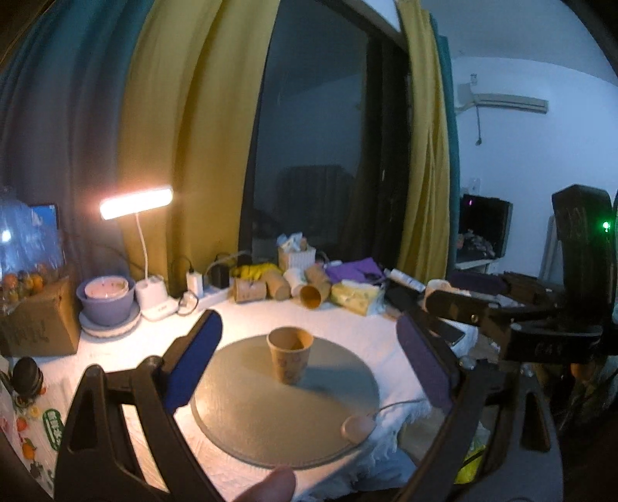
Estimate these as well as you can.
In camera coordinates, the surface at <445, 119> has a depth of 41.2 inches.
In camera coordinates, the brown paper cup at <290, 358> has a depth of 12.7 inches.
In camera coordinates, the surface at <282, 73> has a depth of 27.8 inches.
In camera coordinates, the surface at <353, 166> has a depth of 46.0 inches.
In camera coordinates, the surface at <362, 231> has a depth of 52.3 inches.
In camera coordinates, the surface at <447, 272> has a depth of 44.9 inches.
